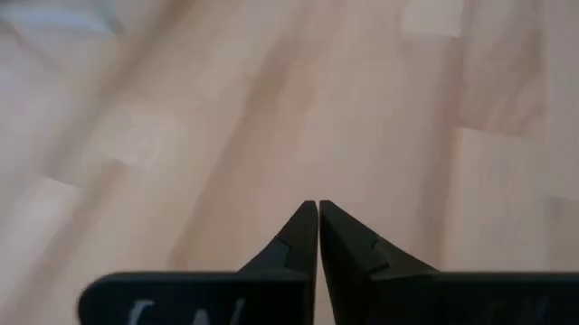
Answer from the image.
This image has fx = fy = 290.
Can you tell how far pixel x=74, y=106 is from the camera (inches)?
Maybe 9.0 in.
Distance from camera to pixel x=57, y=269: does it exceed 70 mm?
yep
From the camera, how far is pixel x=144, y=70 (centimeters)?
Close to 23.8 cm.
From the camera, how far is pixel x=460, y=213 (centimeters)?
Roughly 15.6 cm.
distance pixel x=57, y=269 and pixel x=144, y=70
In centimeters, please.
Around 15.6 cm.
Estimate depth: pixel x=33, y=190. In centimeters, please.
Maybe 19.7 cm.
